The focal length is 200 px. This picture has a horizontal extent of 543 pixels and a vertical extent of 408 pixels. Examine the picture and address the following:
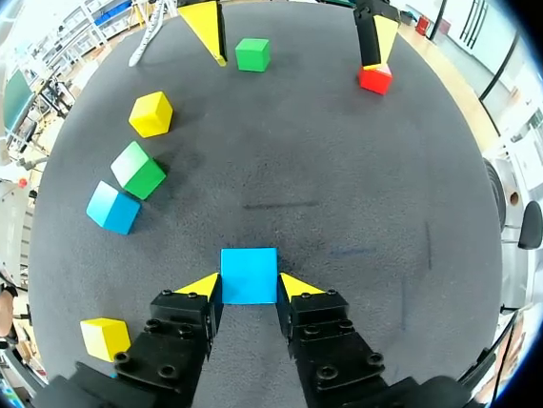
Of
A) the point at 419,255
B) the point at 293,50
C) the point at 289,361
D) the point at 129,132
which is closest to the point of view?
the point at 289,361

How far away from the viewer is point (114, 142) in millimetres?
163

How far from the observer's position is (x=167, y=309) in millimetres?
60

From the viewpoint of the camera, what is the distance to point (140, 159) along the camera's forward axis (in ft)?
0.40

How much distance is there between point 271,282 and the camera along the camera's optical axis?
0.314ft

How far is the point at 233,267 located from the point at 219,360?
0.08m

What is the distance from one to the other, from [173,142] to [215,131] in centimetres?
4.0

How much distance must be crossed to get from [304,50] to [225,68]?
10.7 centimetres

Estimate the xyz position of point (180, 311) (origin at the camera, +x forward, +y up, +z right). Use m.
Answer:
(0.060, -0.039, -0.032)

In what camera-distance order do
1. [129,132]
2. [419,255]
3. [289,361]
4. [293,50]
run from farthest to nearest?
[293,50] > [129,132] > [419,255] > [289,361]

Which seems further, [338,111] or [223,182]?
[338,111]

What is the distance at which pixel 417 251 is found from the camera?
5.08 inches

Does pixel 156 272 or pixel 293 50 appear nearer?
pixel 156 272

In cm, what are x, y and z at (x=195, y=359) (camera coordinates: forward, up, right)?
(4.9, -5.3, -2.4)

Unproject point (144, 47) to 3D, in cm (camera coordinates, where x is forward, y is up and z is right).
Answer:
(23.2, 29.7, -23.1)

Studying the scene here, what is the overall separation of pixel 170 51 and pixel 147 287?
0.32 m

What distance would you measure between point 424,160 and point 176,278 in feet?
0.79

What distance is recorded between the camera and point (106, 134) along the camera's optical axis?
0.550ft

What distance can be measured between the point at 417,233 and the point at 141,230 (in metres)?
0.22

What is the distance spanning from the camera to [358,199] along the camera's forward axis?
14.2cm

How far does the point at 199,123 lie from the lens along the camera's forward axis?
0.17m

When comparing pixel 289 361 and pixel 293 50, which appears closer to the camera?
pixel 289 361

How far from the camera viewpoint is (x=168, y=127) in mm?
161
